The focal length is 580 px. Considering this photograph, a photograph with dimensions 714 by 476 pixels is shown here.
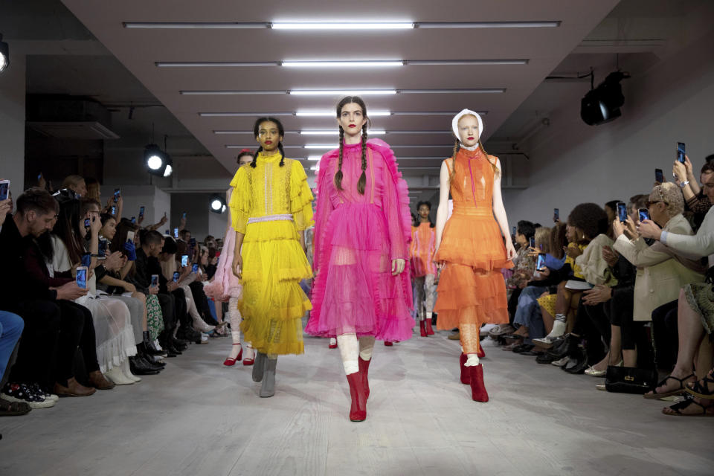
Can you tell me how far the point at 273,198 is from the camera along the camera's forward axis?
316 centimetres

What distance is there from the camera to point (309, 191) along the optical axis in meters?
3.17

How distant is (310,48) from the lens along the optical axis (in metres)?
6.04

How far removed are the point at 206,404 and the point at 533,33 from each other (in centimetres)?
467

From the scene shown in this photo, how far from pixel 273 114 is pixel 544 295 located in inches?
200

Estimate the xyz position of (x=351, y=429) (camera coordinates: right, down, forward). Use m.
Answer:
(-0.02, 0.76, 2.29)

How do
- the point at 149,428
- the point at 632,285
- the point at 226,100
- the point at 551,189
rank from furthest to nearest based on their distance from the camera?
the point at 551,189
the point at 226,100
the point at 632,285
the point at 149,428

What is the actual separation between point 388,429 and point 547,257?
2979mm

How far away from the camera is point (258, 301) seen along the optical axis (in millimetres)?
3125

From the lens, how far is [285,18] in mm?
5340

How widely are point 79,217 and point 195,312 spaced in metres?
2.68

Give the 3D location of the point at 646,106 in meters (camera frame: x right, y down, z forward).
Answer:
(3.64, -1.65, 7.27)

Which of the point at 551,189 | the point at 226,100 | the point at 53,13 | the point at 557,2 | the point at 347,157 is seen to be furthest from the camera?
the point at 551,189

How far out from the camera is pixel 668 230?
3016 millimetres

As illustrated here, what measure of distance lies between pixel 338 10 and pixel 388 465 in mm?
4378

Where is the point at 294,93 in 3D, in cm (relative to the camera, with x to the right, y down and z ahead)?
(-80, -185, 740)

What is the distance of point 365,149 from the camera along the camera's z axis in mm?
2771

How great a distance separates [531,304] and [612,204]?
113cm

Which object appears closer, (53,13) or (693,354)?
(693,354)

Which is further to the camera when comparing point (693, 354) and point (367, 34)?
point (367, 34)

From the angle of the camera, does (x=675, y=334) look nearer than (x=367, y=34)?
Yes

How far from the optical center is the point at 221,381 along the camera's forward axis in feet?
11.4

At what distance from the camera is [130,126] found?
11.6 m
